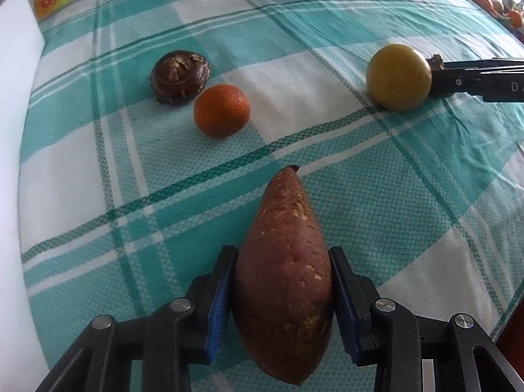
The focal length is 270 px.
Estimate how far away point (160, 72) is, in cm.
15.7
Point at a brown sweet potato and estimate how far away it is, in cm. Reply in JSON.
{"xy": [286, 279], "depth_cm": 8.7}
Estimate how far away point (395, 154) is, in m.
0.162
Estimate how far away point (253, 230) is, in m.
0.108
